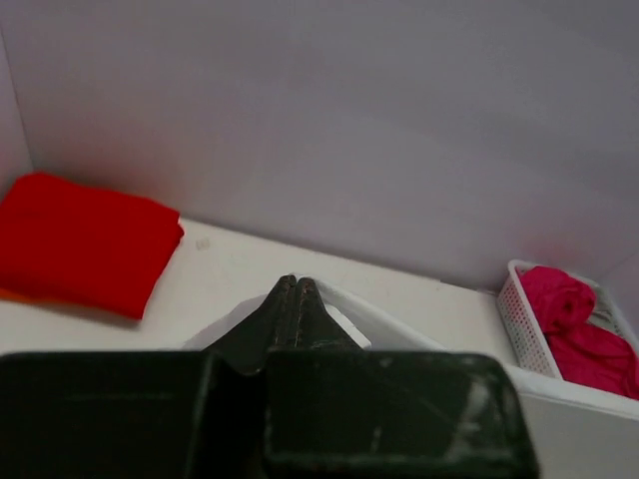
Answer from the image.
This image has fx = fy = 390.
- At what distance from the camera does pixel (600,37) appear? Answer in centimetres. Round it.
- about 52 centimetres
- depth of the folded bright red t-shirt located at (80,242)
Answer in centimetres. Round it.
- about 59 centimetres
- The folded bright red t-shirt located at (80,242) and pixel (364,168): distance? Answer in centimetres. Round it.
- about 47 centimetres
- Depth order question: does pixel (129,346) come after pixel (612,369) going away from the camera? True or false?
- false
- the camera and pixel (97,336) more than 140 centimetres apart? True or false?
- false
